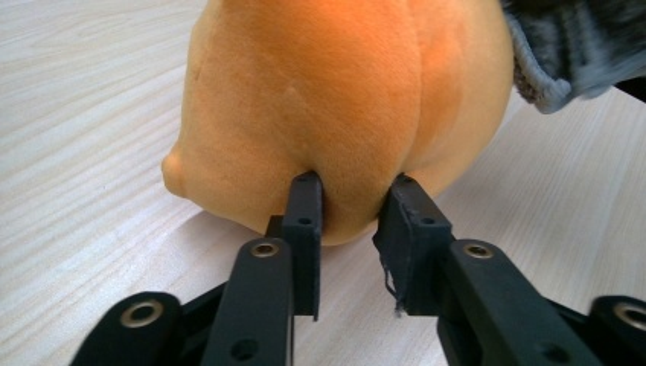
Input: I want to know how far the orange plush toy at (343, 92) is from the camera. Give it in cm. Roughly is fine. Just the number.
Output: 10
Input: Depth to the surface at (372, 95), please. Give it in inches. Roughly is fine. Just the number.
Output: 4
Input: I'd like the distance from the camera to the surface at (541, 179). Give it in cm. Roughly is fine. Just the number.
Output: 21
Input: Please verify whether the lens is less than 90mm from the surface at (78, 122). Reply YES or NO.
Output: NO
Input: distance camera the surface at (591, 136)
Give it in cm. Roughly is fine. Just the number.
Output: 25
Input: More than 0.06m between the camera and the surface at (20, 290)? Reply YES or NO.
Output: YES
